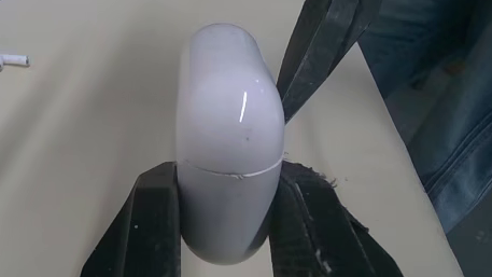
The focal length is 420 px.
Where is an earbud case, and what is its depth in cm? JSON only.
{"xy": [226, 98], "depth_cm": 7.2}
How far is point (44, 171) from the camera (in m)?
0.193
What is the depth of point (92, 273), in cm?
6.5
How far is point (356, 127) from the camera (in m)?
0.277
